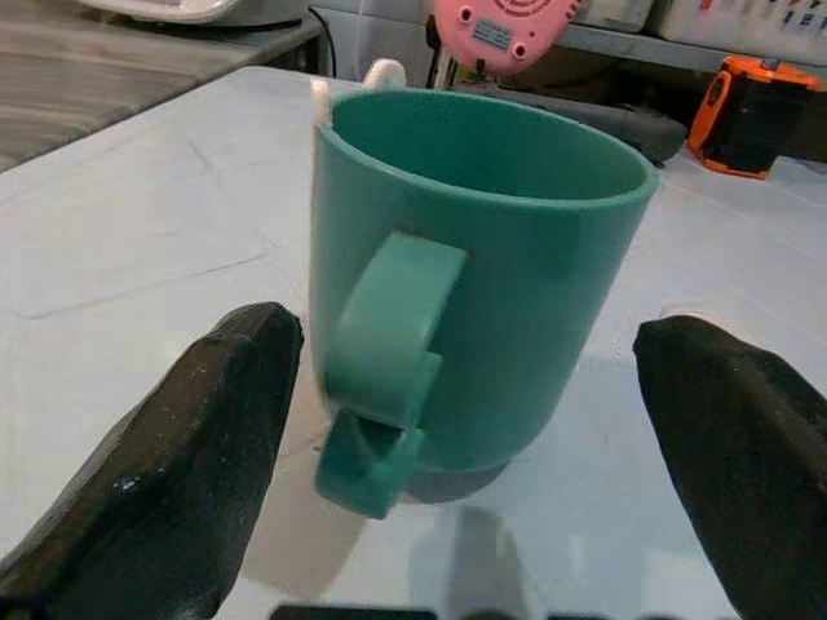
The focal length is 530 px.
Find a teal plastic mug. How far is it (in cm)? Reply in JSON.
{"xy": [474, 218], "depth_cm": 9.0}
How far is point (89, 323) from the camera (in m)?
0.188
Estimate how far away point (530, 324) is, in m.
0.110
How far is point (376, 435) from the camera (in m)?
0.098
